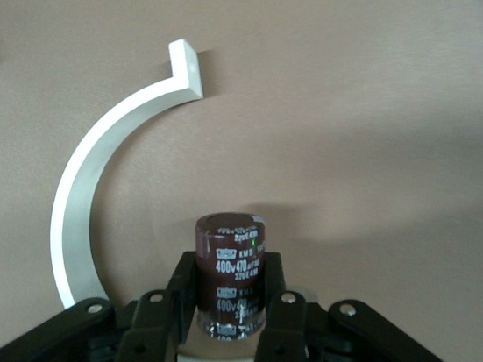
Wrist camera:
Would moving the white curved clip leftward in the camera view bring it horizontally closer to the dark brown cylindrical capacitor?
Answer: No
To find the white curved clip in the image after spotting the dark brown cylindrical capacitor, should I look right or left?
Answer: Left
